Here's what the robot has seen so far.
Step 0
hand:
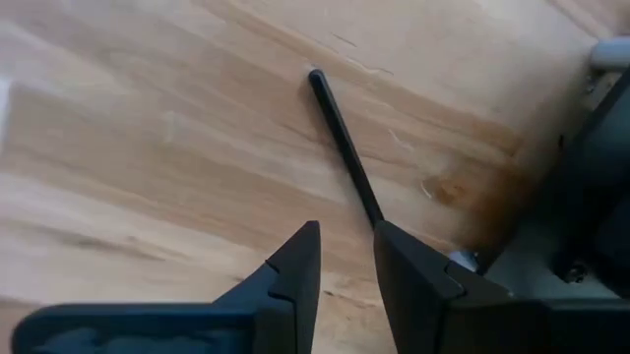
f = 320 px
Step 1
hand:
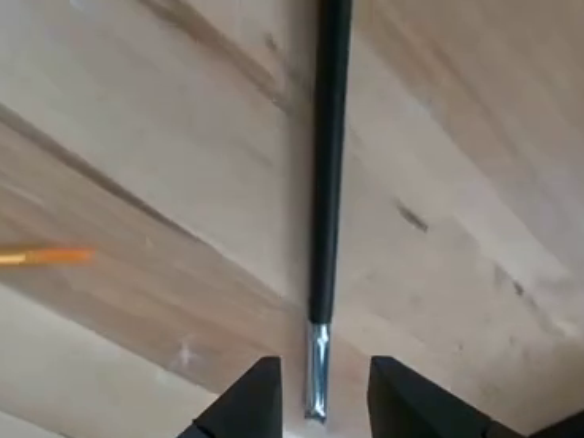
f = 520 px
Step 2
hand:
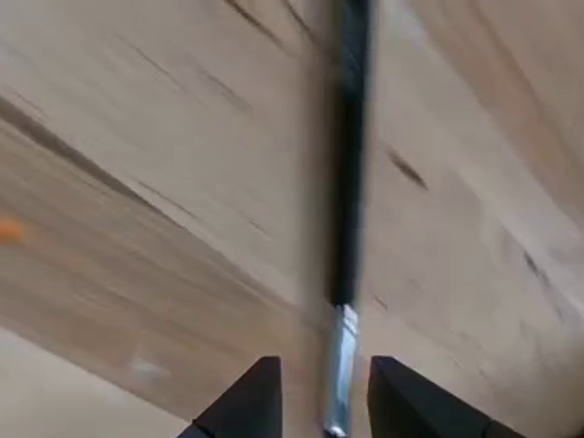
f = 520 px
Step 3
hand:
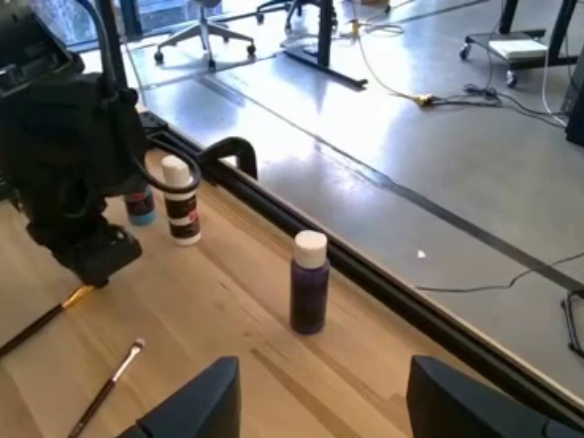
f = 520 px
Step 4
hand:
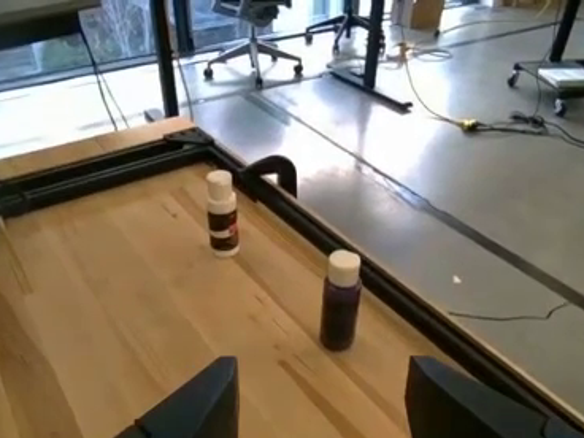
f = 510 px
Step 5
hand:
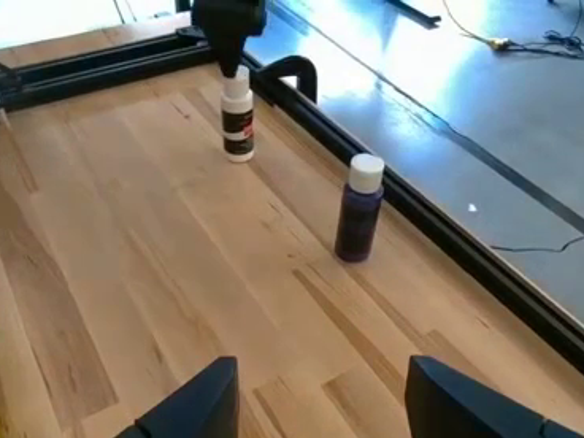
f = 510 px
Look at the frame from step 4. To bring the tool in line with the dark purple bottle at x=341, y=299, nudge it right.
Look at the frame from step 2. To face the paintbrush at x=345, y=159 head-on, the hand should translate 0.0 inches to the right and 1.7 inches up.
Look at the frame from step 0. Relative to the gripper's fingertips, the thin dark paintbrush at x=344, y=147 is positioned 0.1 inches to the left, 0.9 inches up and 0.9 inches forward.
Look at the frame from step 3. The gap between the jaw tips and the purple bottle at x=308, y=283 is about 13.2 inches.
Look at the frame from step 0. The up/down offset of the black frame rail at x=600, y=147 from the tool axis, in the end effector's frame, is 1.0 inches up.
